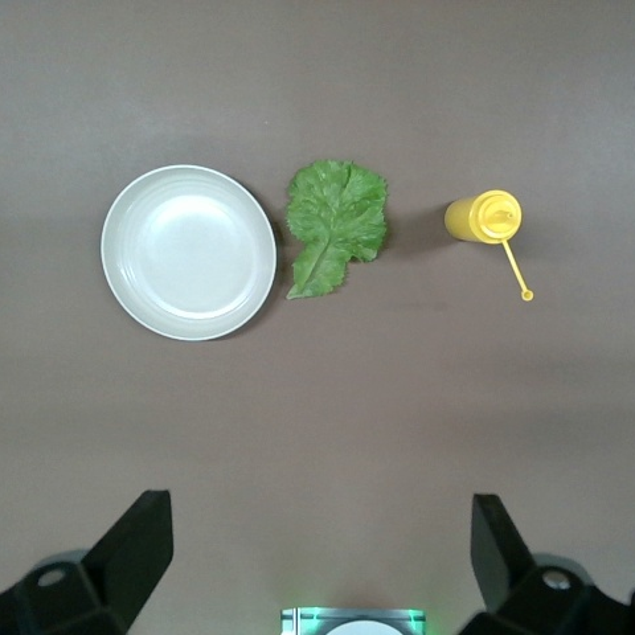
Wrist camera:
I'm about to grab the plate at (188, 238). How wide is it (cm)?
20.2 cm
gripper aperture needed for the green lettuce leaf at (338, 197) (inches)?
4.3 in
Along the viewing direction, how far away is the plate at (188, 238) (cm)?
59.6 cm
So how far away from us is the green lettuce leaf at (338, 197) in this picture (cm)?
57.4 cm
